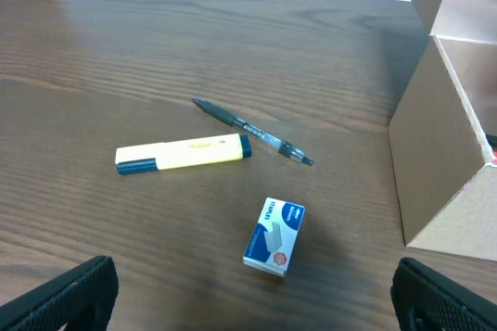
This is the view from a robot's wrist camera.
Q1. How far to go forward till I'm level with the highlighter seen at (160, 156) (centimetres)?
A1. 16.5 cm

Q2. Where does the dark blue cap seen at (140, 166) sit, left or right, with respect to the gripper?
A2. Left

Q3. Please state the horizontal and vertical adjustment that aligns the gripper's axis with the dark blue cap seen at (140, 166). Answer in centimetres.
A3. Left by 9.5 cm, down by 4.0 cm

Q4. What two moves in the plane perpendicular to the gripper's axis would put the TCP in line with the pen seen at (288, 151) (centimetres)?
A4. Right by 3.4 cm, down by 3.7 cm

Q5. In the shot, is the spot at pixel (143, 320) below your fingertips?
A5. Yes

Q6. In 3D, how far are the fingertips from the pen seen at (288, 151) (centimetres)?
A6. 19.1 cm

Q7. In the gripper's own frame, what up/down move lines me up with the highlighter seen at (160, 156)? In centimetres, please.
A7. Down by 3.3 cm

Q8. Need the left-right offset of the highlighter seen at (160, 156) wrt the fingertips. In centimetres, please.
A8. Left by 7.8 cm

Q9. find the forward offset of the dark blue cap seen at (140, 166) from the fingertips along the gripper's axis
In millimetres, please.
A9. 160 mm

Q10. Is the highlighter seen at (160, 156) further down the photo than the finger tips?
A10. No

